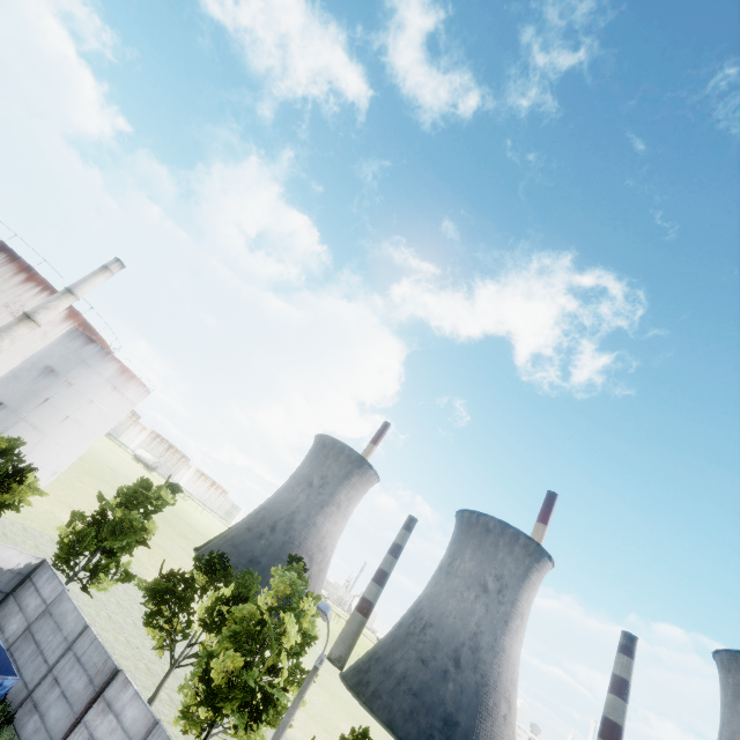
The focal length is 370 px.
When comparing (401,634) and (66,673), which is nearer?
(66,673)

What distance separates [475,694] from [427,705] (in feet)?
31.1

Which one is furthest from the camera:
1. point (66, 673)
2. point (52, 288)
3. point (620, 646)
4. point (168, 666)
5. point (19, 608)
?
point (620, 646)

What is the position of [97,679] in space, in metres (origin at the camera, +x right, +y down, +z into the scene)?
(-11.32, 12.86, 15.38)

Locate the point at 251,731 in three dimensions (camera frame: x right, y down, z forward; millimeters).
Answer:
(-5135, 15656, 16031)

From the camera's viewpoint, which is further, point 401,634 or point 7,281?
point 401,634

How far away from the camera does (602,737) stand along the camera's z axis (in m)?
68.1

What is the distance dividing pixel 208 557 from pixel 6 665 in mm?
9464

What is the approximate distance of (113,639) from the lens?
2675 cm

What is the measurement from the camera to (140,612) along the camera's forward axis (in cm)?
3472

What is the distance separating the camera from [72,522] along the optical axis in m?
21.1

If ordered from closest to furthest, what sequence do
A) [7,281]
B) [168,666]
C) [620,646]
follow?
[168,666]
[7,281]
[620,646]

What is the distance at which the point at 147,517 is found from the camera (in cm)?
2508

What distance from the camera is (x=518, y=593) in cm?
7944

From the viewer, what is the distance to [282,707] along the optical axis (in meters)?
17.0

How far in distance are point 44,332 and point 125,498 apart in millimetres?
67839

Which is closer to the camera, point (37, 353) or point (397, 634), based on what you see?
point (37, 353)

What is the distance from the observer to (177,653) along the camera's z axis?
3212 cm

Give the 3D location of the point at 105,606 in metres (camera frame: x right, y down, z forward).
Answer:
(-21.96, 19.65, 30.75)

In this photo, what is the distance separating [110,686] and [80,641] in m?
2.78

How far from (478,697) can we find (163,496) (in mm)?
73556

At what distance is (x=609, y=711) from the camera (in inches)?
2756

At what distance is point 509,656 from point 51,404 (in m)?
89.1
